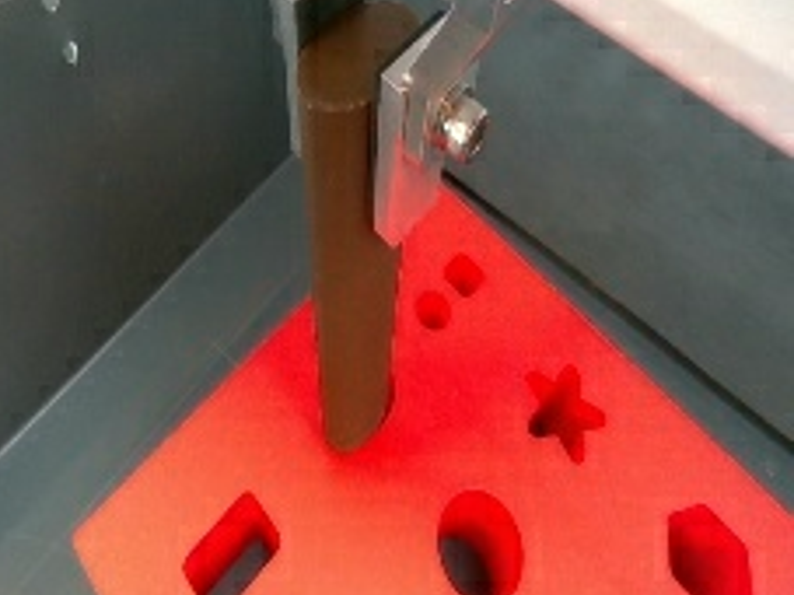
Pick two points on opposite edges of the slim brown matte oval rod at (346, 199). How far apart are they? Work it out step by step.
Real size ≈ 14.1 cm
Edges: (330, 442), (359, 8)
Size in pixels = √((359 - 330)² + (442 - 8)²) = 435 px
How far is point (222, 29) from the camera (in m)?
0.318
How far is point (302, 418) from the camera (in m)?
0.247
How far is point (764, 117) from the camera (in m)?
0.063
